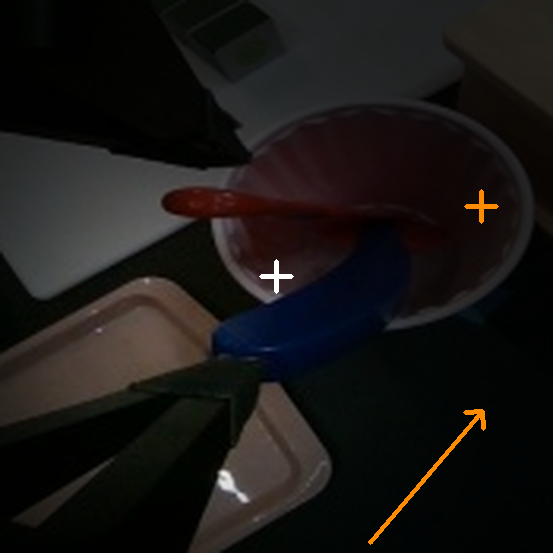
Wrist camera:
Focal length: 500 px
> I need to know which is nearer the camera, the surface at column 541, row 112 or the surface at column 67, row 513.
the surface at column 67, row 513
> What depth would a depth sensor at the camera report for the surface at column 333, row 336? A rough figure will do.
17 centimetres
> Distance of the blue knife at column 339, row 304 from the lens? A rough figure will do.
18 centimetres
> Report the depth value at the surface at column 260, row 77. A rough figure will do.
34 centimetres
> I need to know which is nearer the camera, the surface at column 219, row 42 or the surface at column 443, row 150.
the surface at column 443, row 150
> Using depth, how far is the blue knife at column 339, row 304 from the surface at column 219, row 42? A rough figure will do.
21 centimetres
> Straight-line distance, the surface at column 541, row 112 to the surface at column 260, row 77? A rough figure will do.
18 centimetres
